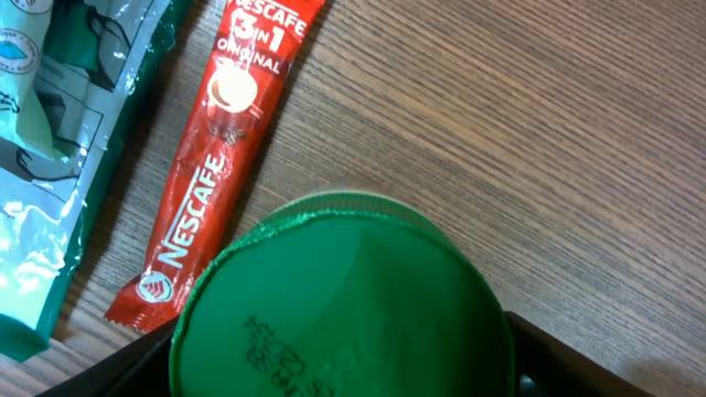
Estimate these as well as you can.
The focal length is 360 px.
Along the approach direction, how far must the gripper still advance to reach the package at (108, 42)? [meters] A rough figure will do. 0.07 meters.
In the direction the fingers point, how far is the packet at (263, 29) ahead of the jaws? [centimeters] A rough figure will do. 7 centimeters.
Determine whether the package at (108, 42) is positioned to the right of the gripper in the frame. No.
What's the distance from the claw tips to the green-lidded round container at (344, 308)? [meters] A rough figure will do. 0.03 meters.
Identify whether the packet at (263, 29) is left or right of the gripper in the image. Left.
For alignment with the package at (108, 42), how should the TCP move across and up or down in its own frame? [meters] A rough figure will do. 0.09 meters left; 0.07 meters up.
